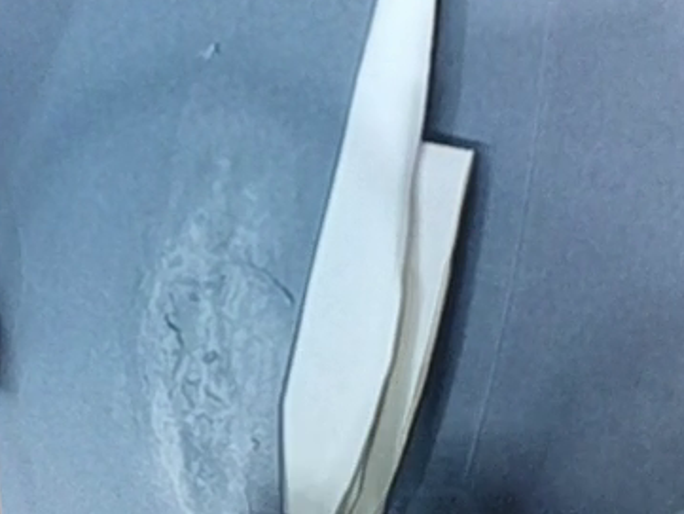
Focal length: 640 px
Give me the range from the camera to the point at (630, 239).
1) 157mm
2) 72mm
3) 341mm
2
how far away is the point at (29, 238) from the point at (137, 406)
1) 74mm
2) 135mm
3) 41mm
3
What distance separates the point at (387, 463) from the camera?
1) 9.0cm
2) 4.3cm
1
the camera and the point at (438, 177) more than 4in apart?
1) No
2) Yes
1
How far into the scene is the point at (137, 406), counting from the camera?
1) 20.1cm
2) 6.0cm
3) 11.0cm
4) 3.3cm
3
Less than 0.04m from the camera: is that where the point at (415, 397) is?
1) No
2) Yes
1
